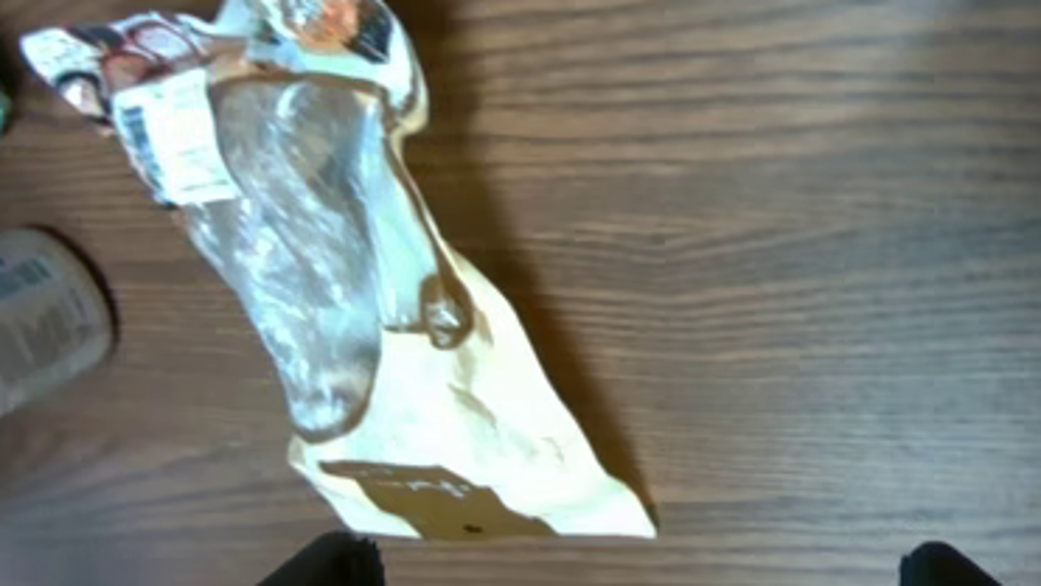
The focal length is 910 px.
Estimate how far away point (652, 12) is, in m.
0.237
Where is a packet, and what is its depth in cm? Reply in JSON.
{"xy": [262, 102], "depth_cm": 26.2}
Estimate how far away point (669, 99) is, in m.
0.245
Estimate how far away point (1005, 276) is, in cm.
22.7
